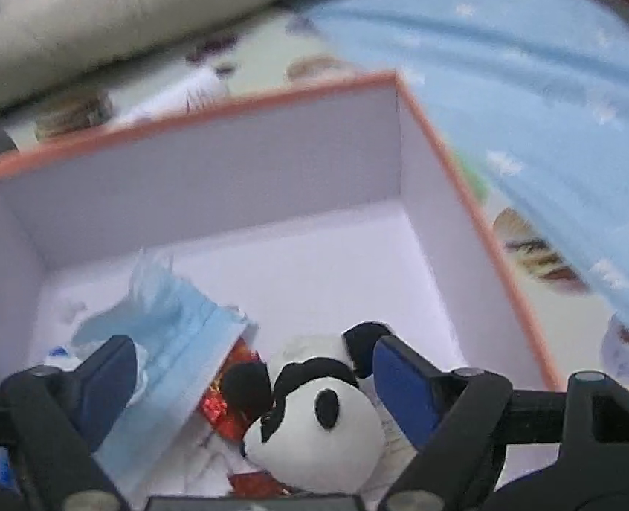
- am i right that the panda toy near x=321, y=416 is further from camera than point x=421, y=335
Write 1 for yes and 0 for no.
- 0
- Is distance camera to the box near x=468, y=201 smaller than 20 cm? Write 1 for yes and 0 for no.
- 0
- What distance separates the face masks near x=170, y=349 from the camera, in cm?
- 33.1 cm
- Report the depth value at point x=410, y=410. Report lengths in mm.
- 113 mm
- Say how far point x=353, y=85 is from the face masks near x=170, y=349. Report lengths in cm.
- 20.7 cm
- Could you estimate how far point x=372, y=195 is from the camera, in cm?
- 42.5 cm
